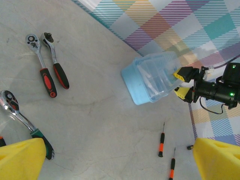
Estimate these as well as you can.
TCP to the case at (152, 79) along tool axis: 37 centimeters
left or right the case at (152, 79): right
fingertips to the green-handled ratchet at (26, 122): 25 centimeters
